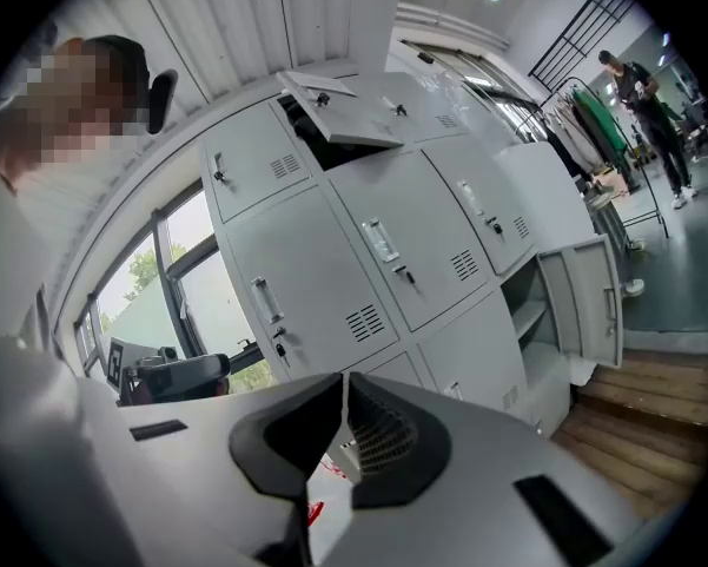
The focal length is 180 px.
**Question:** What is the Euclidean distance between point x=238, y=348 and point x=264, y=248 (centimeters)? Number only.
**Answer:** 102.3

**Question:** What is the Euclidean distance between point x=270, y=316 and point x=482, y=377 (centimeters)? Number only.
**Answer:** 56.9

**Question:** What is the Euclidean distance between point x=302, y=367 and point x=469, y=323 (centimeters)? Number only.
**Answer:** 41.9

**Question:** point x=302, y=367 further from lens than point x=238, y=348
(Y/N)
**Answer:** N.

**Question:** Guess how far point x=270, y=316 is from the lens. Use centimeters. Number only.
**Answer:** 37.2

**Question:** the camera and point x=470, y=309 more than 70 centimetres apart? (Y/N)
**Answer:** N.

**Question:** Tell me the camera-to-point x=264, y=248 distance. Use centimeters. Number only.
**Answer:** 38.6

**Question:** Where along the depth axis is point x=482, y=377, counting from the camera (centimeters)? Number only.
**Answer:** 39.1

